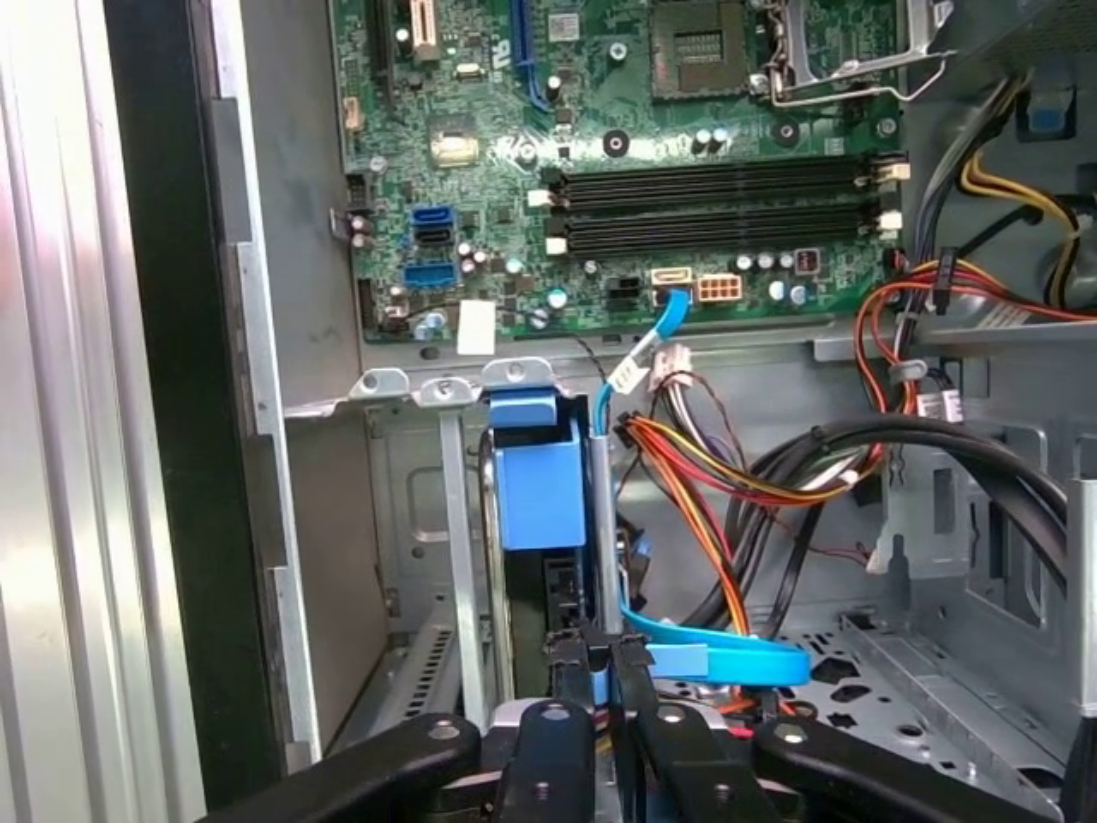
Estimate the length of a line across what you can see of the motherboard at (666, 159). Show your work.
Real size ~ 24.8 cm
Edge pixels: (346, 171), (897, 152)
Apparent size = sqrt((897 - 346)**2 + (171 - 152)**2) = 551 px
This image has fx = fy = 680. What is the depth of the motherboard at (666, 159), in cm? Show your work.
Distance from the camera = focal length * real size / apparent size = 680 * 24.8 / 551 = 30.6 cm
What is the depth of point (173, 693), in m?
0.348
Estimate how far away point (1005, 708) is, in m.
0.249
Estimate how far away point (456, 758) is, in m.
0.102
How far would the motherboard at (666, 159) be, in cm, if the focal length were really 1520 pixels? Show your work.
Distance from the camera = focal length * real size / apparent size = 1520 * 24.8 / 551 = 68.4 cm
